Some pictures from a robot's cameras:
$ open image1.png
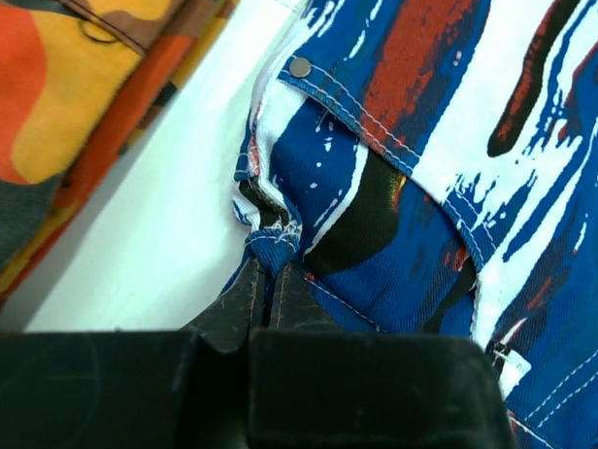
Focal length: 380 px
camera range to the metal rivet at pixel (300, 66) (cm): 14.7
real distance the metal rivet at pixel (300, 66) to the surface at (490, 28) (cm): 8.5
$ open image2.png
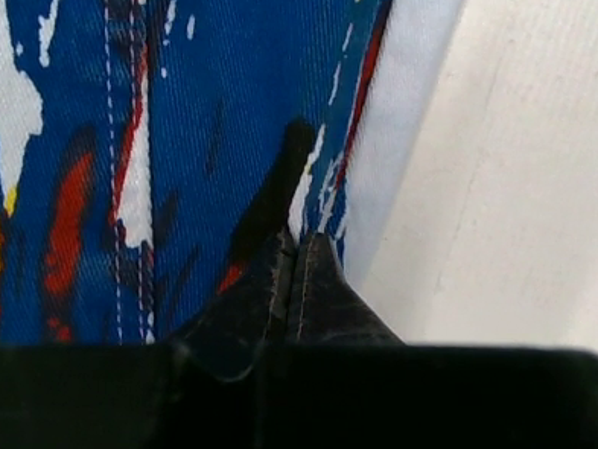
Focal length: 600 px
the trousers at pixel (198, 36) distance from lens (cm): 14.6
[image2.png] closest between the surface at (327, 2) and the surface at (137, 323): surface at (327, 2)
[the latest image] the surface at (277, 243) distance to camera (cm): 13.5
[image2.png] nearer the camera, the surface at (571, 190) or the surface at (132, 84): surface at (132, 84)
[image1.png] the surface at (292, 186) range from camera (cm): 15.0
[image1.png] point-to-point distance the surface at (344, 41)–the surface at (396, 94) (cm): 2.9
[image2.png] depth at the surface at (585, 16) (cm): 16.3
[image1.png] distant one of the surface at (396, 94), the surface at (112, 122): surface at (396, 94)
